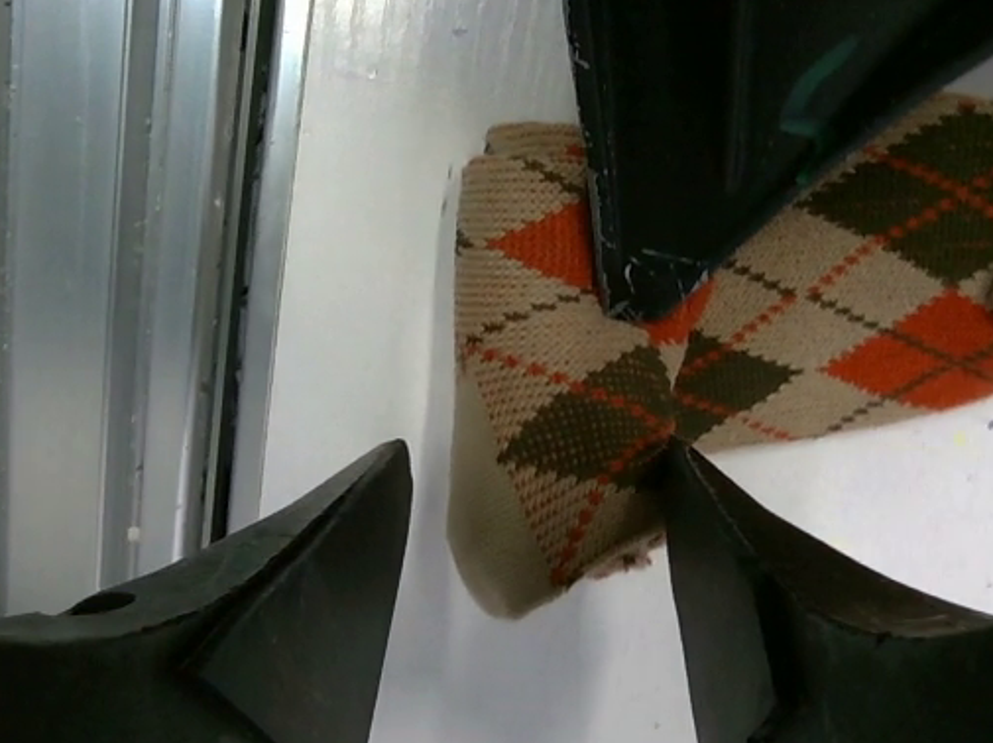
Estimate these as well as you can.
The forward distance from the fingertips along the tool axis to the fabric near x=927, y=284 is 3.9 centimeters.
Relative to the gripper, the fabric is on the right.
